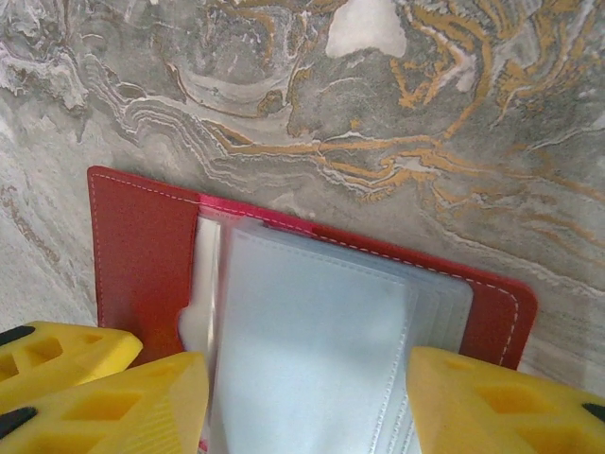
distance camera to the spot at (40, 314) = 21.1 centimeters
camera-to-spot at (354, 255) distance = 10.1 centimeters
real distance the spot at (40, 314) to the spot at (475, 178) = 23.8 centimeters
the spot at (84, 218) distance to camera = 17.0 centimeters
